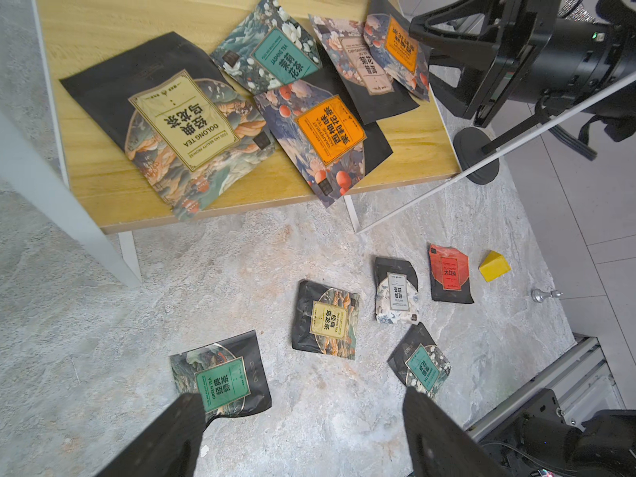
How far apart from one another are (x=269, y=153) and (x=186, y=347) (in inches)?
8.06

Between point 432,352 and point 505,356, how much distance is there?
0.164 metres

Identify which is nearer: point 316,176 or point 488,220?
point 316,176

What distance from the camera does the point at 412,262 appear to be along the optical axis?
0.411 meters

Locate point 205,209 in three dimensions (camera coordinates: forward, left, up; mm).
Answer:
(144, 62, 15)

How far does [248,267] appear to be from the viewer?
304 millimetres

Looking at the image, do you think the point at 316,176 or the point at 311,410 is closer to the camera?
the point at 316,176

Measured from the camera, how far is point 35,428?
0.644 ft

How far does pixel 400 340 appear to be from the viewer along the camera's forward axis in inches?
14.39

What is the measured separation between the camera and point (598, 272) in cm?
54.5

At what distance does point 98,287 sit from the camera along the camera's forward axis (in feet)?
0.785

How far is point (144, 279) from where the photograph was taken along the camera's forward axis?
25.7cm

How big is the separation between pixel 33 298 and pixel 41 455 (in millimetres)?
120

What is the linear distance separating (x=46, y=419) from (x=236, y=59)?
0.301 meters

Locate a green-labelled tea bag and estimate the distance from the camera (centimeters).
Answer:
[224,386], 25.8 centimeters

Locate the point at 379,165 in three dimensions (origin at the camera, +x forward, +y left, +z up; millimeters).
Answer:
(208, -46, 52)

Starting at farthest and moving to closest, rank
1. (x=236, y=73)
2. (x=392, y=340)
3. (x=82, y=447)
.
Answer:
(x=392, y=340), (x=82, y=447), (x=236, y=73)

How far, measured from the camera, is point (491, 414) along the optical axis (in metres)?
0.394
